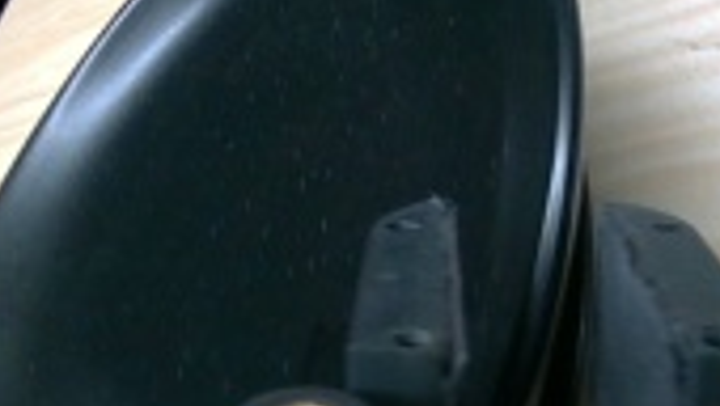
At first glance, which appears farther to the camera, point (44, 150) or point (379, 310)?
point (44, 150)

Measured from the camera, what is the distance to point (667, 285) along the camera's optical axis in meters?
0.081

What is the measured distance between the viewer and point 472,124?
17.4 centimetres

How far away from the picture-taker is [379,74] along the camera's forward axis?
20.5 cm

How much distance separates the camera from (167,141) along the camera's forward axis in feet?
0.840

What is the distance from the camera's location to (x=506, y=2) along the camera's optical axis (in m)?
0.169

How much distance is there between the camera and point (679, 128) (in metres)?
0.172

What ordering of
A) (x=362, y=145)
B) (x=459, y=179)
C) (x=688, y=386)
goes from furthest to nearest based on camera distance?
1. (x=362, y=145)
2. (x=459, y=179)
3. (x=688, y=386)

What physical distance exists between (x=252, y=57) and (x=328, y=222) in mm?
62

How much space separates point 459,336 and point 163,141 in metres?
0.188

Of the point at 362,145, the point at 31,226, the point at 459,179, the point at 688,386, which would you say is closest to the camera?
the point at 688,386

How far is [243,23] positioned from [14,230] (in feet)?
0.292

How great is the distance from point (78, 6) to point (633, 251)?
0.425 metres

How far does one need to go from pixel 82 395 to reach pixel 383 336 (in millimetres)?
173

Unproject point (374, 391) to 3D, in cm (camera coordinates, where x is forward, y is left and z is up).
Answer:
(7.5, -0.1, -1.5)

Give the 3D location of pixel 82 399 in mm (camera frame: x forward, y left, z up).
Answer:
(231, 67, -48)

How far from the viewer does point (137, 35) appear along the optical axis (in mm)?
269

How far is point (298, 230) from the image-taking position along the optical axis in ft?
0.686

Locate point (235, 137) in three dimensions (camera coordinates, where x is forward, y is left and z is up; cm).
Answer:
(23.8, 3.1, 1.7)

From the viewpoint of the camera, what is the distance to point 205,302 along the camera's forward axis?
0.728 feet

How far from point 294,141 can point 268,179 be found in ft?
0.036

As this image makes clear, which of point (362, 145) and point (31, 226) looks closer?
point (362, 145)

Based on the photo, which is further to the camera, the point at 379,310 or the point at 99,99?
the point at 99,99
